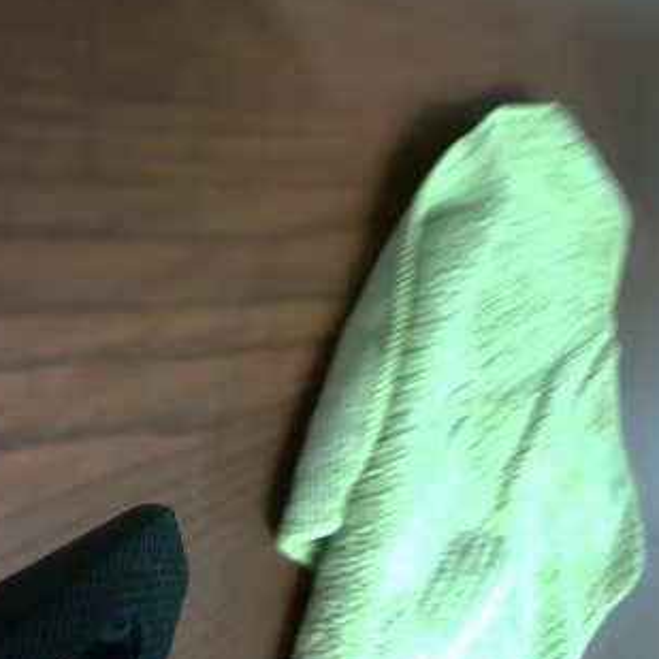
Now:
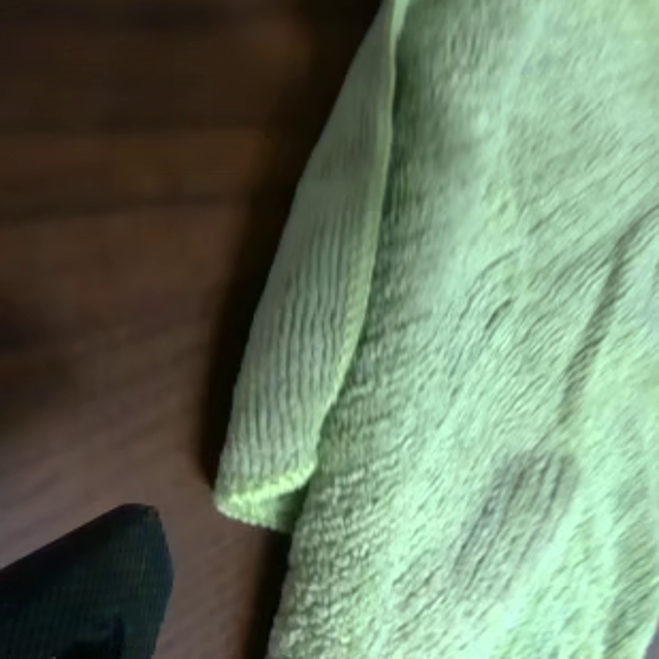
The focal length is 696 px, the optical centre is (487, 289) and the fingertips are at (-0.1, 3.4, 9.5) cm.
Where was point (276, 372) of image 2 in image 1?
[325, 457]
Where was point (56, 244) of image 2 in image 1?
[208, 373]
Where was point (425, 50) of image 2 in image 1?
[428, 254]
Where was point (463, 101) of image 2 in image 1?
[451, 288]
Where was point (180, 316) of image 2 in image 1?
[268, 419]
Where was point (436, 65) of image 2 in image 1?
[434, 264]
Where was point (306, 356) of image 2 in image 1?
[345, 448]
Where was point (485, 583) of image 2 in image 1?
[437, 623]
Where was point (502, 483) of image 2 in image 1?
[453, 550]
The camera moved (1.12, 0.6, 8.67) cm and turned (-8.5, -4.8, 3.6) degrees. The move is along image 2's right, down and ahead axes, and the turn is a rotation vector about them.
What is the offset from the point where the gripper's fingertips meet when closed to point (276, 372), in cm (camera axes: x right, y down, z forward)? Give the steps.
Match in image 1: (325, 457)
Lens distortion: small
Without the rotation = (325, 457) rotated by (8.5, 4.8, -3.6) degrees = (396, 357)
Disparity in x = 396 - 276 = 120 px
Pixels from centre = 396 - 487 = -91 px
Depth = (focal length * move right - pixels from centre * move ahead) / disparity = (696 * 1.12 - (-91) * 8.67) / 120 = (779.52 - (-788.97)) / 120 = 1568.49 / 120 = 13.1 cm
Right of the camera = (x - centre x) * depth / focal length = (276 - 487) * 13.1 / 696 = -4.0 cm
Down from the camera = (y - centre y) * depth / focal length = (372 - 289) * 13.1 / 696 = 1.6 cm
From the fingertips = (right, down, depth) - fingertips = (-4.0, 1.6, 13.1) - (-0.1, 3.4, 9.5) = (-3.9, -1.8, 3.6) cm
Is that point where the fingertips would close? no
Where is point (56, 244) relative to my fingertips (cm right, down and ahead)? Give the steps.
Match in image 1: (208, 373)
Lens distortion: small
Without the rotation = (208, 373) rotated by (8.5, 4.8, -3.6) degrees = (278, 283)
Disparity in x = 278 - 56 = 222 px
Pixels from centre = 278 - 487 = -209 px
Depth = (focal length * move right - pixels from centre * move ahead) / disparity = (696 * 1.12 - (-209) * 8.67) / 222 = (779.52 - (-1812.03)) / 222 = 2591.55 / 222 = 11.7 cm
Right of the camera = (x - centre x) * depth / focal length = (56 - 487) * 11.7 / 696 = -7.2 cm
Down from the camera = (y - centre y) * depth / focal length = (244 - 289) * 11.7 / 696 = -0.8 cm
From the fingertips = (right, down, depth) - fingertips = (-7.2, -0.8, 11.7) - (-0.1, 3.4, 9.5) = (-7.1, -4.2, 2.2) cm
Is that point where the fingertips would close? no
